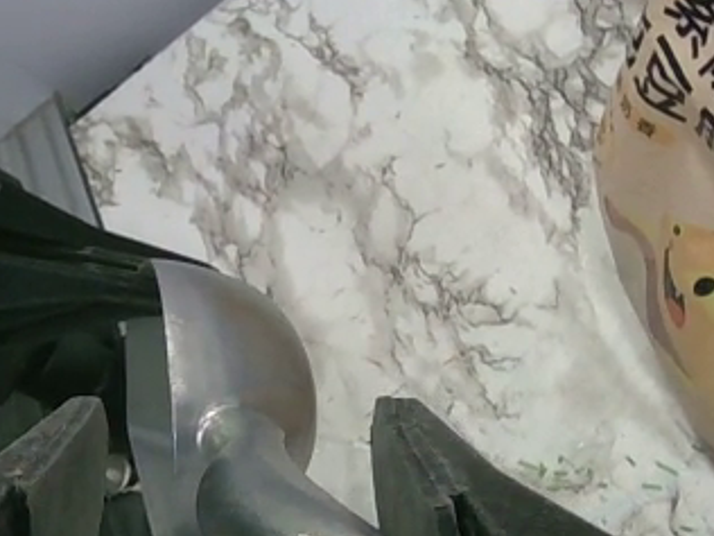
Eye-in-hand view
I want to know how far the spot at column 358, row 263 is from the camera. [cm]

57.8

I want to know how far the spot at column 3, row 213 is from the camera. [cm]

24.7

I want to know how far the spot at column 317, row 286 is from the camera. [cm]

58.4

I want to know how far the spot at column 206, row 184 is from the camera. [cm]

66.8

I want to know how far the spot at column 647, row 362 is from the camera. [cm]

47.2

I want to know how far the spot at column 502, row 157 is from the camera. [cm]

56.2

